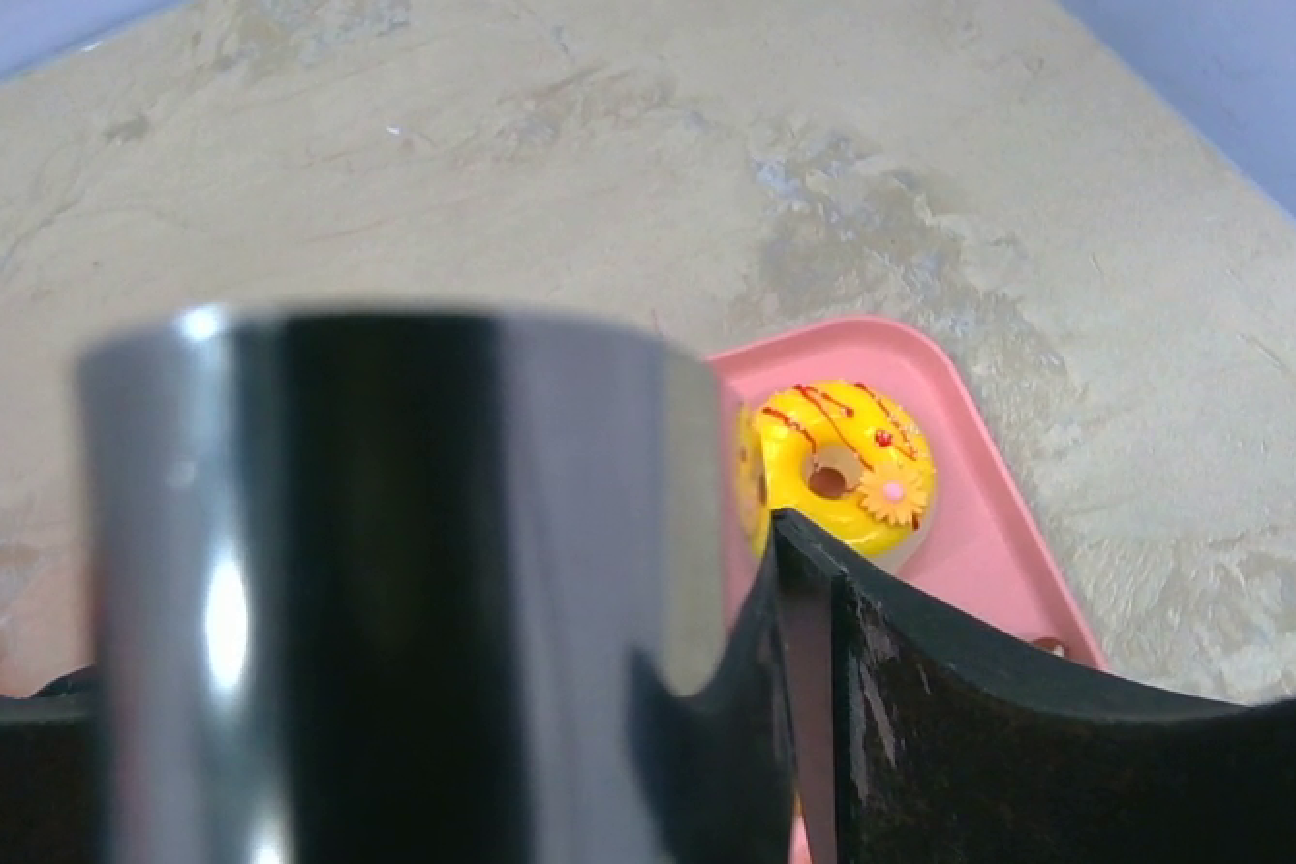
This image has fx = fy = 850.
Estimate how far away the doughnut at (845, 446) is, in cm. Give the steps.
True size: about 6.1 cm
Edges: (756, 414), (933, 507)
Size in pixels = sqrt((933 - 756)^2 + (507 - 414)^2) = 200 px
Depth = focal length * true size / size in pixels = 850 * 6.1 / 200 = 25.9 cm
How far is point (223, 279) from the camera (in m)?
0.362
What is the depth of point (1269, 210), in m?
0.317
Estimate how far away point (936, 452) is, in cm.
29.2
